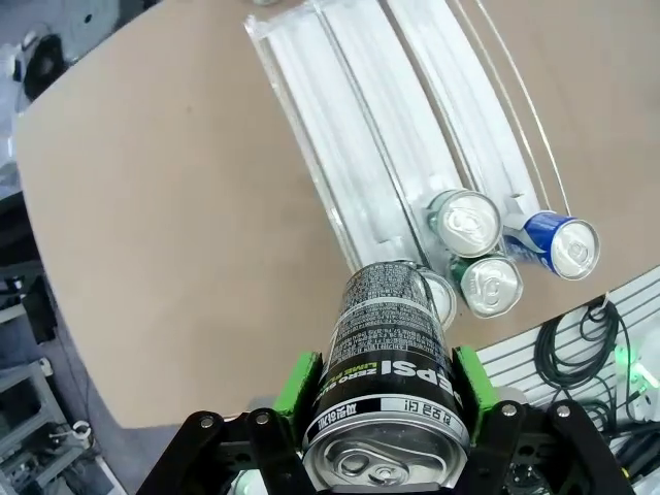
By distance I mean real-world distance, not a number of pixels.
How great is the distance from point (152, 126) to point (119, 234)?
0.159 meters

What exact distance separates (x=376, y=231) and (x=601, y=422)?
636 mm

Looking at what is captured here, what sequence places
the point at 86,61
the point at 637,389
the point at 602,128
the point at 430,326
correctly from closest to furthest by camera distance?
the point at 430,326 → the point at 602,128 → the point at 86,61 → the point at 637,389

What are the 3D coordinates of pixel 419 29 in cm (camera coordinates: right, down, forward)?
(10.3, -25.7, 37.0)

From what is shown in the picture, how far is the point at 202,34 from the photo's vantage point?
1.342 ft

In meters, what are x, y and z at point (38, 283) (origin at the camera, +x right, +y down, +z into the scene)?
(-1.545, 0.162, 1.560)

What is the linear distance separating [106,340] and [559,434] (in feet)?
1.988

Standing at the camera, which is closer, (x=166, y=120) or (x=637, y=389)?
(x=166, y=120)

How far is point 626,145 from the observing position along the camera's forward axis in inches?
14.25

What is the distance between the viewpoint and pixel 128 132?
44.5 centimetres

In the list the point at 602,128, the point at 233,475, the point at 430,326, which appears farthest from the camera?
the point at 602,128

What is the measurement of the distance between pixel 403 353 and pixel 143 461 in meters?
2.227

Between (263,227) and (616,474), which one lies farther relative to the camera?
(263,227)

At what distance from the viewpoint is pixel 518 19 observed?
35.5 cm

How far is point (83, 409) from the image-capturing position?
170.2 centimetres

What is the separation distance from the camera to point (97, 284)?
19.45 inches

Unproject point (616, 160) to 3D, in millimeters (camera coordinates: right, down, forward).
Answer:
(366, -118, 368)

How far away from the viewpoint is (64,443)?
1616mm

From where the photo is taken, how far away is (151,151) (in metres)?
0.445

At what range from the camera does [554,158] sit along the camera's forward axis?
0.381 m

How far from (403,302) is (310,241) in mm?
290

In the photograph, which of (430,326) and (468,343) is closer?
(430,326)

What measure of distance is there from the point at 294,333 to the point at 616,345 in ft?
1.931
